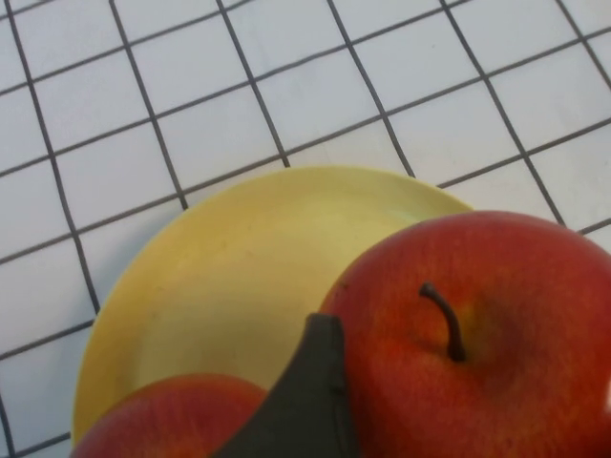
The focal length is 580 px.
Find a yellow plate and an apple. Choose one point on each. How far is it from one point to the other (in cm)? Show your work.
Yellow plate: at (220, 293), depth ≈ 24.3 cm
Apple: at (474, 315), depth ≈ 10.2 cm
Gap across the image ≈ 6.5 cm
Depth gap = 24.3 - 10.2 = 14.1 cm
Straight-line distance = sqrt(gap across the image^2 + depth gap^2) = sqrt(6.5^2 + 14.1^2) = 15.5 cm
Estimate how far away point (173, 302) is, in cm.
24.2
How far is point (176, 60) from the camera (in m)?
0.280
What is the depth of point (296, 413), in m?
0.080
